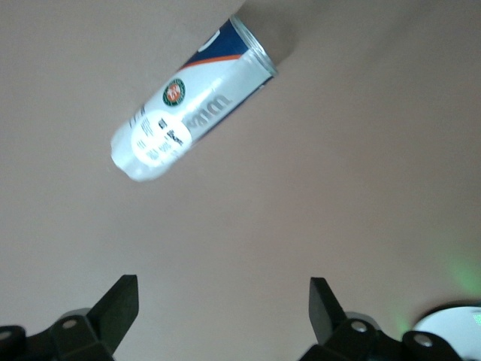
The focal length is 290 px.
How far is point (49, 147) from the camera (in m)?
0.407
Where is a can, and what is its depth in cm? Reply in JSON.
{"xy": [231, 67], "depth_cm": 27.6}
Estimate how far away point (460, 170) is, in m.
0.405
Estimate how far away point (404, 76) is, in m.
0.344
